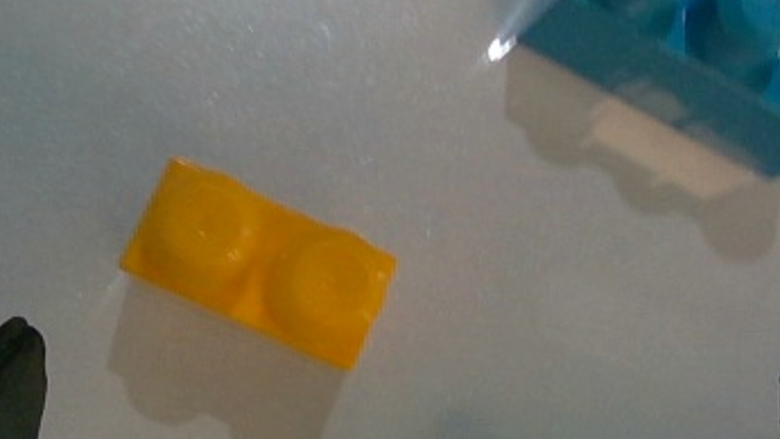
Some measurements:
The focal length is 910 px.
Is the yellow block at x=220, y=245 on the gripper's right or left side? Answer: left
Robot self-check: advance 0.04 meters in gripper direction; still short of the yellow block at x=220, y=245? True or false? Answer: true
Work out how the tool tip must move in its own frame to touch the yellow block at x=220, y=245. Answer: left: 0.032 meters, down: 0.045 meters, forward: 0.087 meters
